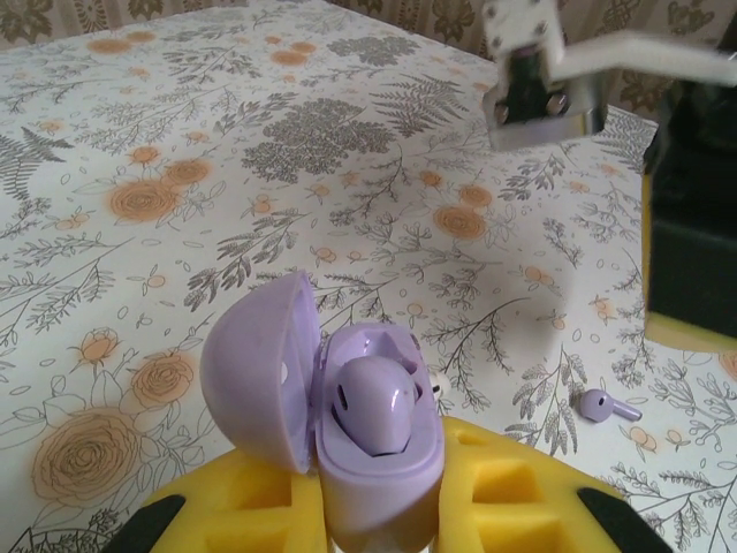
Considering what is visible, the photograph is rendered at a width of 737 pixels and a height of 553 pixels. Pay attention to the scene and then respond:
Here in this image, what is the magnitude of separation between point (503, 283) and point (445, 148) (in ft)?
0.553

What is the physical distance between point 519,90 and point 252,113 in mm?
305

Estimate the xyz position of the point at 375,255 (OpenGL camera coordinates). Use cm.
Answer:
(0.2, 1.4, -29.3)

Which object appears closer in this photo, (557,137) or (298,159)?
(557,137)

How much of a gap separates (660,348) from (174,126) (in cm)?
39.1

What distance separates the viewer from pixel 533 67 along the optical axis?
0.146 m

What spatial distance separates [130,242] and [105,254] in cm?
1.6

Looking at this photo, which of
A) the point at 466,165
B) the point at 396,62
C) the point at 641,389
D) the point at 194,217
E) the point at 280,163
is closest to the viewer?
the point at 641,389

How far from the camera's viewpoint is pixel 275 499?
0.069 metres

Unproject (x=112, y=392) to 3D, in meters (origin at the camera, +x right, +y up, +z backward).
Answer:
(-0.119, -0.053, -0.203)

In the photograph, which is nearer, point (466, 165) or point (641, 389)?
point (641, 389)

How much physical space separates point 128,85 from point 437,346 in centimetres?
36.8

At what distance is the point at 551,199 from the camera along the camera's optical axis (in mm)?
370

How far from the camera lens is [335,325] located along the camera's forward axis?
0.817 ft

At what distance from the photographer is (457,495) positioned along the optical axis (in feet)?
0.201

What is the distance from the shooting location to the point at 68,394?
200 mm

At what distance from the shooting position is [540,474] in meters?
0.066

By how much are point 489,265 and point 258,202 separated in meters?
0.165

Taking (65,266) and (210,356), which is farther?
(65,266)

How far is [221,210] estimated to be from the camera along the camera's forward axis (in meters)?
0.302

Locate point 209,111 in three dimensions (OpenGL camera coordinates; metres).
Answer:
(-0.144, 0.146, -0.393)

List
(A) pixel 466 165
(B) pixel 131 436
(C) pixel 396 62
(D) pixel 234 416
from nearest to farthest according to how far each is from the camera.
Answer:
(D) pixel 234 416, (B) pixel 131 436, (A) pixel 466 165, (C) pixel 396 62

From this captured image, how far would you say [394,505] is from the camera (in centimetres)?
6.3
